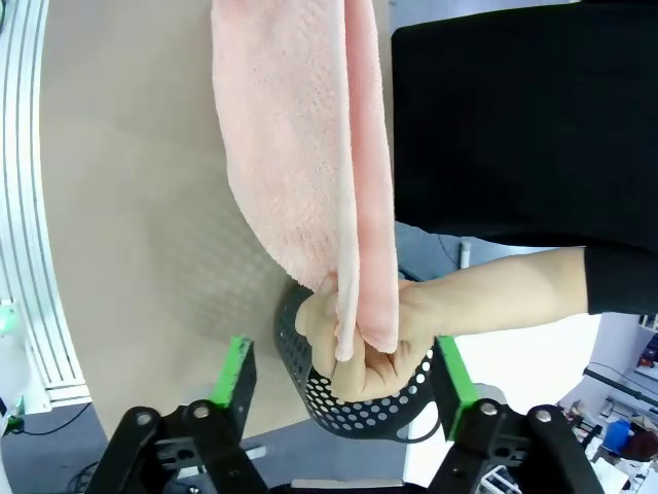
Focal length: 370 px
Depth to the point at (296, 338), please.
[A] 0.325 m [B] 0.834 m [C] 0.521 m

C

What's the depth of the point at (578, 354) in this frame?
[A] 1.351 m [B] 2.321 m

A

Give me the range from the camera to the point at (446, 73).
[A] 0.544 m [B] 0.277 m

A

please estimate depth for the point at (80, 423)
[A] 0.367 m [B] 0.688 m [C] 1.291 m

C

